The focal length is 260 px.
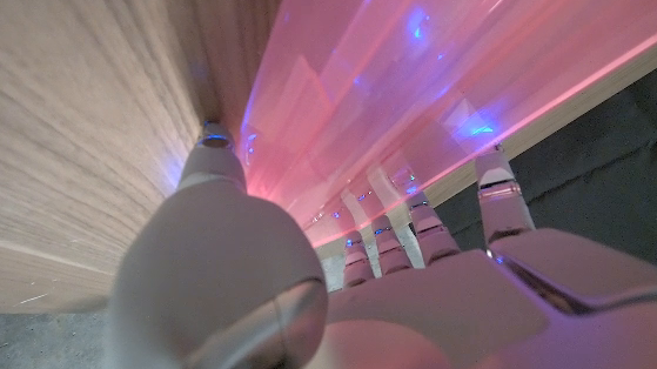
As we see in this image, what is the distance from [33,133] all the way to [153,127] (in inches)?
1.29

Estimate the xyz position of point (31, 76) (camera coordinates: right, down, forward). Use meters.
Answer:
(-0.079, -0.026, 0.072)

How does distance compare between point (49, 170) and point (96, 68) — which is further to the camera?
point (49, 170)

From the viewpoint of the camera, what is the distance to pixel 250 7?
0.07 m

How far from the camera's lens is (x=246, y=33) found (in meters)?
0.08

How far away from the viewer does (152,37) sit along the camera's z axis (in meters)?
0.07

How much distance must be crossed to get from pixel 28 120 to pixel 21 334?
94.3cm

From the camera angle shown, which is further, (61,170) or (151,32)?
(61,170)

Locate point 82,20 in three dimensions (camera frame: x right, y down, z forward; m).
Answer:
(-0.059, -0.036, 0.065)

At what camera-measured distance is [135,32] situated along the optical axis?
7.1 centimetres

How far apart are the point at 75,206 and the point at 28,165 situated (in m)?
0.03

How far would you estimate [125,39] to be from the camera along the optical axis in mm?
71

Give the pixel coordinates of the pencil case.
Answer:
[447, 84]

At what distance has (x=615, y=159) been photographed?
45.4 centimetres

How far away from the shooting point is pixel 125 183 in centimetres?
12.1

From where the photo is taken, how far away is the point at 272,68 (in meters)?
0.09

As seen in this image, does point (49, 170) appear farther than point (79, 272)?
No

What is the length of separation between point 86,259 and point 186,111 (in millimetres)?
153
